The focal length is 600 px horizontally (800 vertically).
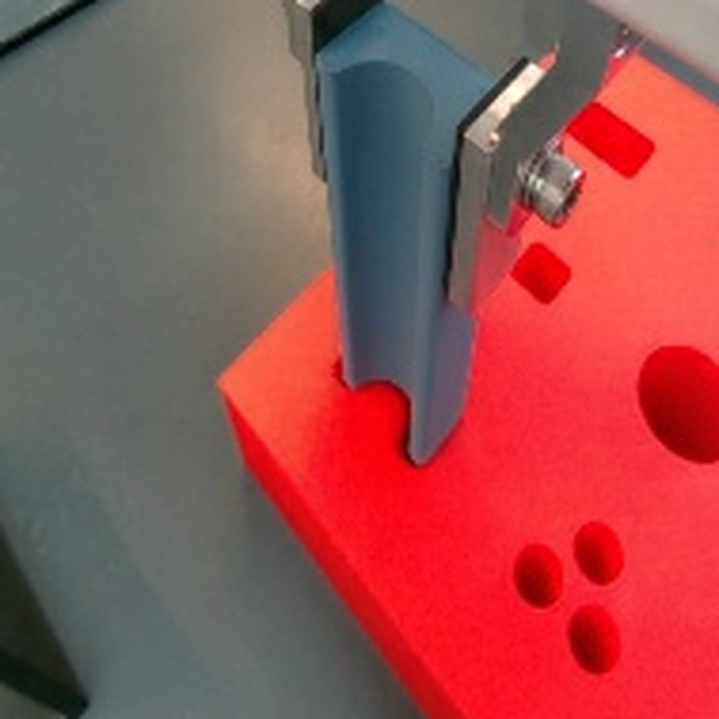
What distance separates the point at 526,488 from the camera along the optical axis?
0.191 metres

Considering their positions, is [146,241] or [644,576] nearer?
[644,576]

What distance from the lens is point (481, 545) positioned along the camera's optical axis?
0.604 feet

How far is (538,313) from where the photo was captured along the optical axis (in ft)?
0.719

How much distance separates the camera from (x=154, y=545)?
0.782ft

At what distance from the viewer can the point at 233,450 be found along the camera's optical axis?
0.254 m

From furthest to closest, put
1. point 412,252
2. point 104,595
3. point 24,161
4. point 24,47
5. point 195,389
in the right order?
point 24,47, point 24,161, point 195,389, point 104,595, point 412,252

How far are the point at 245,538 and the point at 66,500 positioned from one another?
0.076m

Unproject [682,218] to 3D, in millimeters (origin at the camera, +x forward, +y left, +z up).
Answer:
(237, -133, 43)

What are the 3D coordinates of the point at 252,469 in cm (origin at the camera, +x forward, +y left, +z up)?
(24.7, 4.4, -3.4)

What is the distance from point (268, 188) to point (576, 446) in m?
0.192

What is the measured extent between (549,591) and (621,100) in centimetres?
17.5

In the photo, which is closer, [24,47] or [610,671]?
[610,671]

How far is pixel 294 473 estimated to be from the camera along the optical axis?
0.196 m

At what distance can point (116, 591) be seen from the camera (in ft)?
0.758

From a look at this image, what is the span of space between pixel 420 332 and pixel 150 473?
0.147 metres

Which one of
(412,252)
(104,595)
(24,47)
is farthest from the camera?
(24,47)

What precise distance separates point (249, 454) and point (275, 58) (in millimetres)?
208

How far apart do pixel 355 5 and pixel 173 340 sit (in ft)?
0.577

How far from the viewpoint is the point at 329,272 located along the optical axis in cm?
23.1

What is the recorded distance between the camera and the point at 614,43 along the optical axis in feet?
0.293

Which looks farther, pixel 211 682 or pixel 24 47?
pixel 24 47

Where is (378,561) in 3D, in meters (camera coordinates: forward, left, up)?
(0.183, -0.006, -0.046)
